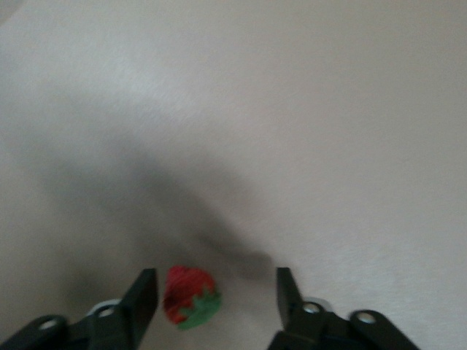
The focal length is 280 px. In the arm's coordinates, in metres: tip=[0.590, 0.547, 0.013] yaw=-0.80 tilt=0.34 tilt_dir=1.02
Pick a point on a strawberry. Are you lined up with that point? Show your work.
Strawberry: pixel (192, 298)
Where the gripper would land: (218, 276)
Offset right in the image: about -0.013 m
Offset up in the image: about -0.010 m
Image right, in the arm's axes = (cos(yaw), sin(yaw)) = (cos(-0.80), sin(-0.80)) = (0.697, -0.717)
Image up, in the arm's axes = (-sin(yaw), cos(yaw)) = (0.717, 0.697)
Move = offset right * image right + offset up * image up = -0.013 * (0.697, -0.717) + (-0.010) * (0.717, 0.697) = (-0.016, 0.002) m
Target = tip + move = (0.590, 0.547) + (-0.016, 0.002) = (0.574, 0.549) m
Length of the move = sqrt((-0.016)^2 + 0.002^2) = 0.016 m
Lined up (within 0.02 m)? 0.016 < 0.02, so yes
